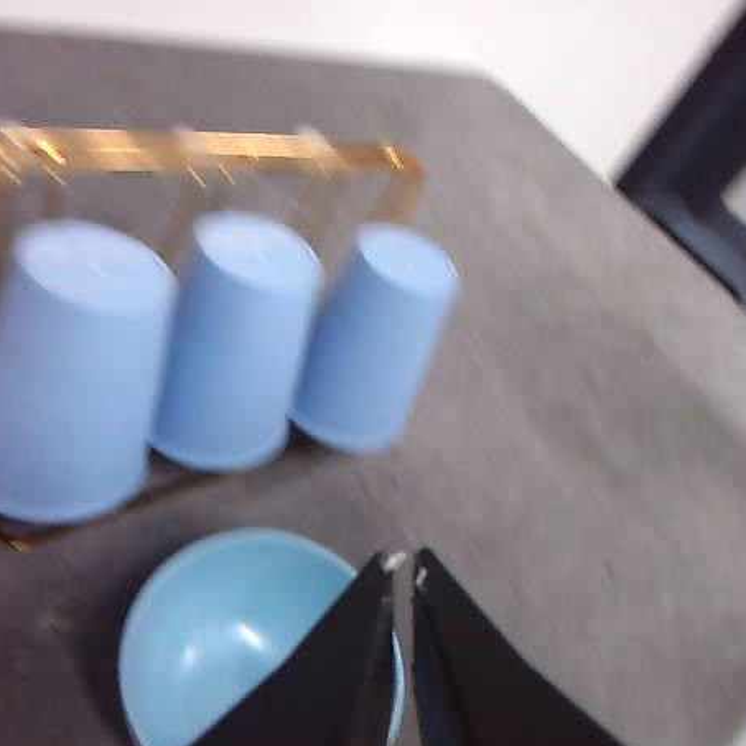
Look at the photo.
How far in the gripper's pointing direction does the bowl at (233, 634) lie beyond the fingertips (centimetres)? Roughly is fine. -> 19 cm.
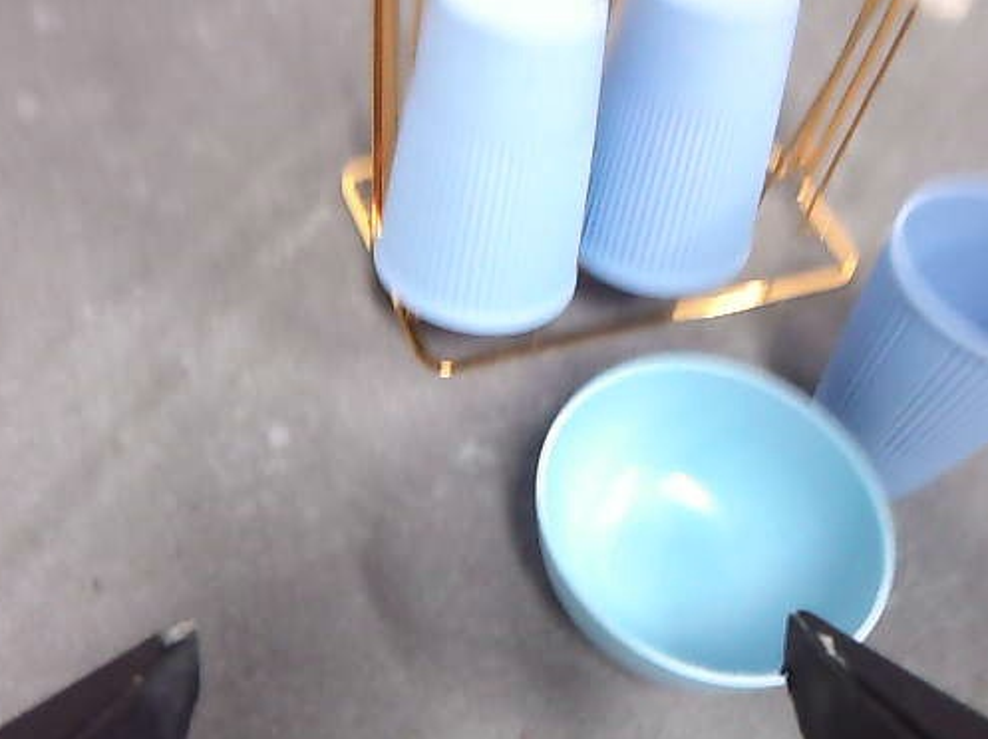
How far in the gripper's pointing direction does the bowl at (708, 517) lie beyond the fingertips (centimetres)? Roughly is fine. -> 21 cm.
